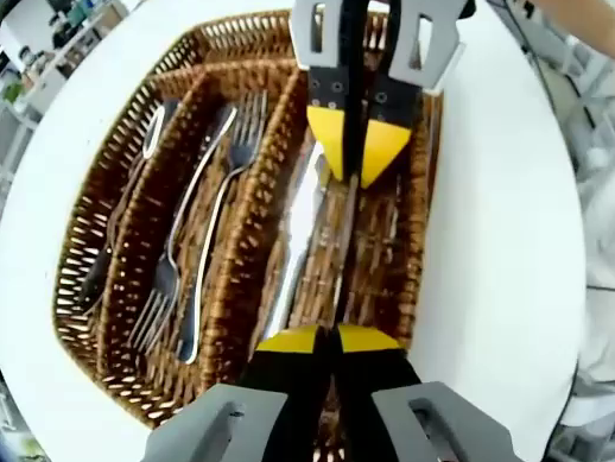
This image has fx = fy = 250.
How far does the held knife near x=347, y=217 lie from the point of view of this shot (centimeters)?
14.5
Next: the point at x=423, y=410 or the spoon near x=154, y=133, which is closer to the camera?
point at x=423, y=410
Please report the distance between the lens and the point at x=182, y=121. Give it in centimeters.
15.9
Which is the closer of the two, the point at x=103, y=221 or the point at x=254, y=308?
point at x=254, y=308
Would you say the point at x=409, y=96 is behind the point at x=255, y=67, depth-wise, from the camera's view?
nope
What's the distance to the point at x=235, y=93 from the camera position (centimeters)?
18.5
